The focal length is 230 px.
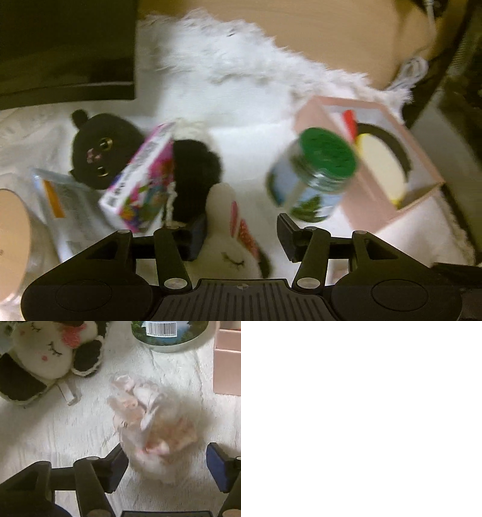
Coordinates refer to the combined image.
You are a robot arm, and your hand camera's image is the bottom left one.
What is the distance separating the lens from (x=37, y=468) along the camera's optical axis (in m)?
0.086

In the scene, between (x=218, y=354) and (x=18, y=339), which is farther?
(x=18, y=339)

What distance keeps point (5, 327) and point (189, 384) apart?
0.209 meters

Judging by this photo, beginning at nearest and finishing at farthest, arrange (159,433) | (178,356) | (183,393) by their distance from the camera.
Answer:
(159,433) → (183,393) → (178,356)

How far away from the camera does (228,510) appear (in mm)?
58

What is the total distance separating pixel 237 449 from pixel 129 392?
81 millimetres

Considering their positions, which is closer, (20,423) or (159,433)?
(159,433)

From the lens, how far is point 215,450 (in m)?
0.113

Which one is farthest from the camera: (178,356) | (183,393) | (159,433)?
(178,356)

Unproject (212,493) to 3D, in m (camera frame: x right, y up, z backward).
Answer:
(0.055, -0.047, -0.130)

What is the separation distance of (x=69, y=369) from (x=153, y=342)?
8.8 cm

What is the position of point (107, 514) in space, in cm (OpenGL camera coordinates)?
(-0.4, -2.7, -6.1)

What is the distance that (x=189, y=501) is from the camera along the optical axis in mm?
132

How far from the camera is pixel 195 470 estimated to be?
0.463 feet

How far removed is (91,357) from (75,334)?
0.096 feet

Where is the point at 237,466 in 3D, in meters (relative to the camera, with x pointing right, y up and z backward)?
(0.052, -0.023, -0.093)

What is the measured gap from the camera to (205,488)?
0.133m

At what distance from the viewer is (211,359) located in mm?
192

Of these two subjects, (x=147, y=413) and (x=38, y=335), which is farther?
(x=38, y=335)

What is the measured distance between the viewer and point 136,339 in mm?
239

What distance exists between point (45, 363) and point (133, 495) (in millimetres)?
146

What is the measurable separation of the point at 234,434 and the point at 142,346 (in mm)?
134

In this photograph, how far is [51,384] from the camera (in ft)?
0.746
